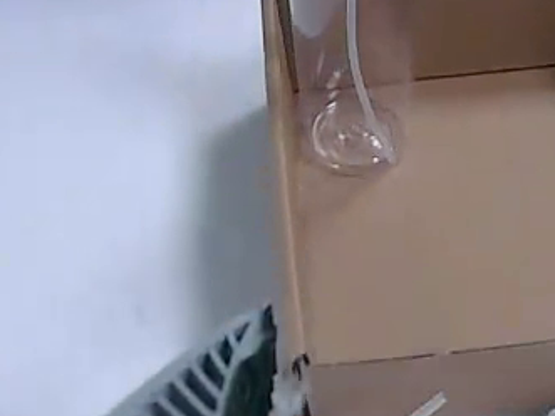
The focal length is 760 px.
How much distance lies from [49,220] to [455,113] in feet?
0.597

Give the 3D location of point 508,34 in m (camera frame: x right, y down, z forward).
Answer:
(0.104, -0.078, 0.336)

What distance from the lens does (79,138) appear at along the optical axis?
348 mm

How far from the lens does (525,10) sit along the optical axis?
1.072 ft

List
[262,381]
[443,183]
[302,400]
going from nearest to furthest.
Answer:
1. [262,381]
2. [302,400]
3. [443,183]

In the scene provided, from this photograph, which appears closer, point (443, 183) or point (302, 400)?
point (302, 400)

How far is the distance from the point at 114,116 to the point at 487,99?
0.172 m

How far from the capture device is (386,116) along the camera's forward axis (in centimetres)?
31.5

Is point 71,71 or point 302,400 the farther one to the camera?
point 71,71

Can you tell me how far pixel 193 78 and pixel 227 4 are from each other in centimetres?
5.8

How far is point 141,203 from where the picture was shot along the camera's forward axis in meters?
0.320

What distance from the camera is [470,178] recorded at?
0.320 metres

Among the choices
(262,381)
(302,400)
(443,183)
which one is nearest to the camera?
(262,381)

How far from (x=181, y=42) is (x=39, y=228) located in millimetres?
125

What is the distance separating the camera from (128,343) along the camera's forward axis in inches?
11.16

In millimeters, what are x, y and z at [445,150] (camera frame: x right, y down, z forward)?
(74, -25, 330)

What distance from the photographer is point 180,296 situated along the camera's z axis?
0.964 ft

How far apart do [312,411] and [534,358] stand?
6.8 centimetres

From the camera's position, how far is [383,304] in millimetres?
285

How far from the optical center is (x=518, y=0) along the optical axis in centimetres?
32.2

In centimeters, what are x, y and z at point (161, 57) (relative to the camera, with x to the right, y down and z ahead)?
(-5.7, -7.4, 37.9)

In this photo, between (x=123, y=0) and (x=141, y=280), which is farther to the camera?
(x=123, y=0)

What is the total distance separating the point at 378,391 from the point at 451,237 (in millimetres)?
96
